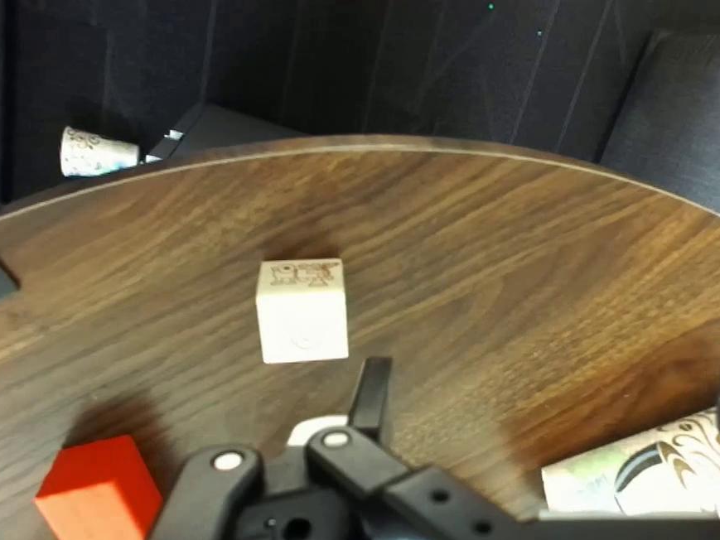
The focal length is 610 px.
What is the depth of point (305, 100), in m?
1.161
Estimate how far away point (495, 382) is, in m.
0.288
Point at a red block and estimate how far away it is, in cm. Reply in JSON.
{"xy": [107, 498], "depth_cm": 23.3}
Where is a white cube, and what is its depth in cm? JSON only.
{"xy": [302, 323], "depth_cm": 21.8}
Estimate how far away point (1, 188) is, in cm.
108.1
